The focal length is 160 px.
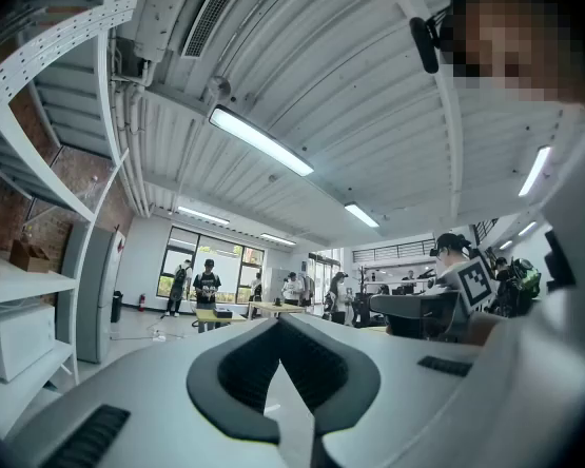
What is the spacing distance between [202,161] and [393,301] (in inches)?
109.63

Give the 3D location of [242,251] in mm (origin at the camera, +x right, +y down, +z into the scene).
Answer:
(-1813, 639, 5662)

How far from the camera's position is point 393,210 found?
3.231 meters

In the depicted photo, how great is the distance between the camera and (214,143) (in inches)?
72.73

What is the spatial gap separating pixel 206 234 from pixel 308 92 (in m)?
4.971

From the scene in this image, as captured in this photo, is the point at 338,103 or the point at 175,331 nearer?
the point at 338,103

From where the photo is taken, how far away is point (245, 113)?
1.453 m

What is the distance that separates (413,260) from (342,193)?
3320 millimetres

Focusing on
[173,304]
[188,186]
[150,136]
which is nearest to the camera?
[150,136]

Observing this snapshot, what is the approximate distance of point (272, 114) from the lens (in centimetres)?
149.1

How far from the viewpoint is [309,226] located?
4.555 metres

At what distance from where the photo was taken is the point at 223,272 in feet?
16.604

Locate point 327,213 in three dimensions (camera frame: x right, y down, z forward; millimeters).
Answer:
(816, -482, 3714)

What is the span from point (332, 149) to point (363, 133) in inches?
16.87

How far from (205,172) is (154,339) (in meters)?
2.960

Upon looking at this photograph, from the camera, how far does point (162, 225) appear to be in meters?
3.844

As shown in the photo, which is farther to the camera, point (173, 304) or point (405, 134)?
point (173, 304)

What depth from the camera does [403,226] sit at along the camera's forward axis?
3.975m

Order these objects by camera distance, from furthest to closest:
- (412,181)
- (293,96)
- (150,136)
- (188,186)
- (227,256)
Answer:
(227,256)
(188,186)
(412,181)
(150,136)
(293,96)

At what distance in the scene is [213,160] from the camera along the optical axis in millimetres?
2160

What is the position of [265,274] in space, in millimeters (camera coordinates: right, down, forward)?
(-1013, 1523, 5801)

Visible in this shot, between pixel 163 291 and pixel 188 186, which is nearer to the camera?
pixel 188 186

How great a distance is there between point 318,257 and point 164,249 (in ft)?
16.935
